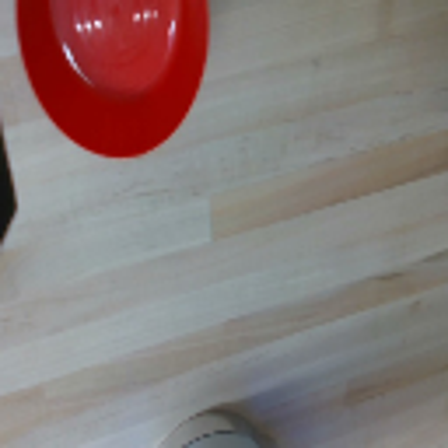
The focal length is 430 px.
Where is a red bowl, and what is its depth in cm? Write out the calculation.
Position in the image: (113, 71)
Endpoints: (29, 78), (201, 78)
Apparent size = 201 - 29 = 172 px
Physical size ~ 10.9 cm
Distance from the camera = focal length * physical size / apparent size = 430 * 10.9 / 172 = 27.2 cm
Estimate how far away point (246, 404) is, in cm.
44.3
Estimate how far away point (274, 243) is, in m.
0.383
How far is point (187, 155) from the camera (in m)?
0.336
